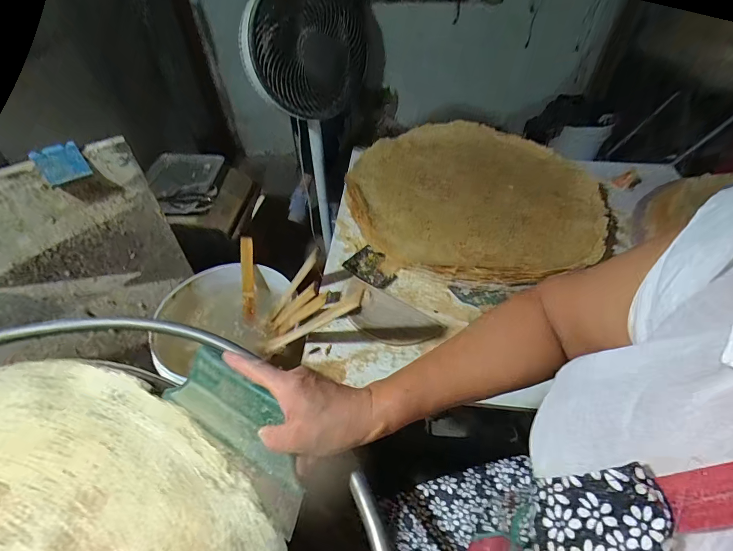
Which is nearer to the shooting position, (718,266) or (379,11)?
(718,266)

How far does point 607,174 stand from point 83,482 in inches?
49.65

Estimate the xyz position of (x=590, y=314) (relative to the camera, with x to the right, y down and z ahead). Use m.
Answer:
(0.195, 0.034, 0.324)

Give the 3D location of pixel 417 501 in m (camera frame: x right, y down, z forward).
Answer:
(0.063, 0.282, 0.465)

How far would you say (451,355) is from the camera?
35.7cm

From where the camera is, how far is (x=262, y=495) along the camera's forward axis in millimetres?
360

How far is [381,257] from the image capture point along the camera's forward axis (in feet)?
2.704

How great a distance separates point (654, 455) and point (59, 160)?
2.714ft

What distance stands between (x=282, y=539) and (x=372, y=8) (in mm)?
2468

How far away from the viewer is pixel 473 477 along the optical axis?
0.465 m

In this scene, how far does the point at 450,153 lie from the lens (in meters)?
1.068

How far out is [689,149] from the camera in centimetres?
177.2

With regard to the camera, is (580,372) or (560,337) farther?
(560,337)

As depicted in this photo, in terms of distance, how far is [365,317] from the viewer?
2.347 feet

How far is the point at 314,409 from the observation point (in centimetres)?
32.1

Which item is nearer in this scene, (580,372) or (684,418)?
(684,418)

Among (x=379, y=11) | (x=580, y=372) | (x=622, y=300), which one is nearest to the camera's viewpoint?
(x=580, y=372)

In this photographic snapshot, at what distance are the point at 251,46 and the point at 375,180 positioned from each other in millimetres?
406

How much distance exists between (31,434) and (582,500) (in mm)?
533

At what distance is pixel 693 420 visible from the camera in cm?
17.8

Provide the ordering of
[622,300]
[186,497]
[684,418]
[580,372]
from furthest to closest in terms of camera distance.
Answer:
[186,497]
[622,300]
[580,372]
[684,418]

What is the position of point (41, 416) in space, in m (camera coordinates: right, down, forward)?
(-0.370, 0.161, 0.424)

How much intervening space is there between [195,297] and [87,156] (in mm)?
324
